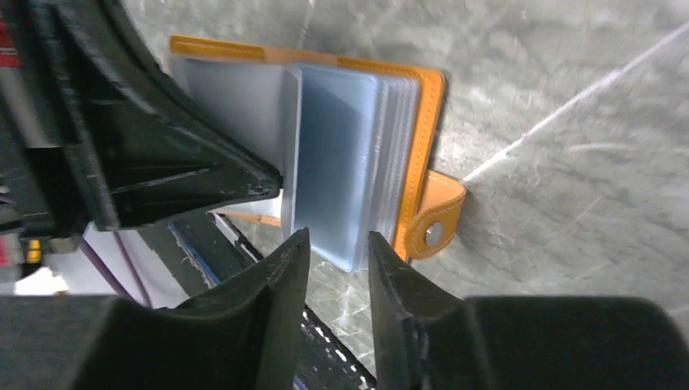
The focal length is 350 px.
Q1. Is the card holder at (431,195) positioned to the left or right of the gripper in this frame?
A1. Right

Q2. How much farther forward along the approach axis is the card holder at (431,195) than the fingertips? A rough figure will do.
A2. ~0.02 m

